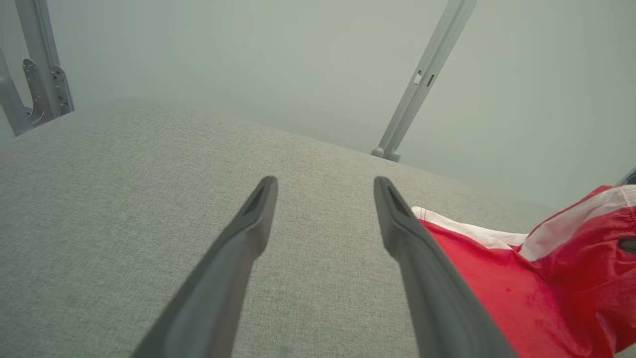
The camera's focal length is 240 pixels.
Q1. The point at (431, 179): less than 20 cm from camera? True or false?
A1. False

Q2. Estimate depth: the point at (380, 15). Measure in cm. Just the number.
A2. 56.1

Q3. Which has the larger depth value, the point at (122, 252) or the point at (298, 87)?
A3. point at (298, 87)

Q4. Which of the point at (401, 55) and the point at (430, 210) is at the front, depth-wise?
A4. point at (430, 210)

Q5. What is the distance between the camera and the point at (49, 264), in cm? Just the number.
A5. 15.8

Q6. What's the 3D distance the point at (49, 264) to the point at (122, 252), in cm? Just the number.
A6. 4.5

Q7. Length of the straight line joining the point at (380, 15) and the point at (430, 210), in cm? Just the number.
A7. 47.4

